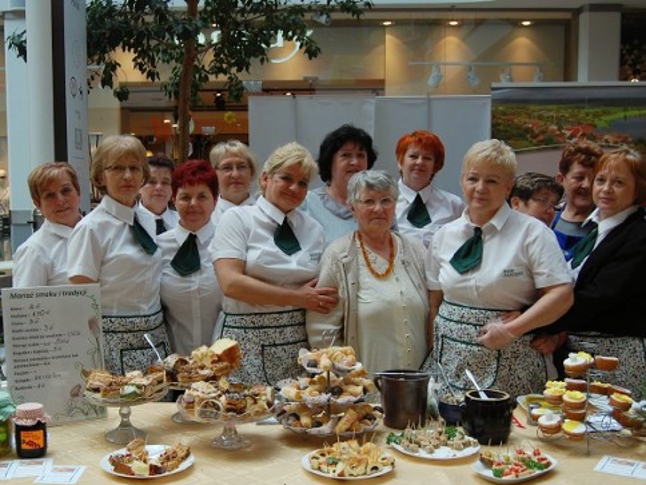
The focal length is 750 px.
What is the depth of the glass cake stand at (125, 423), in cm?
213.3
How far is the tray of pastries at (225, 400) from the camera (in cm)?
201.4
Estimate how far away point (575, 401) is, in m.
2.070
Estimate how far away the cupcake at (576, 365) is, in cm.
219.1
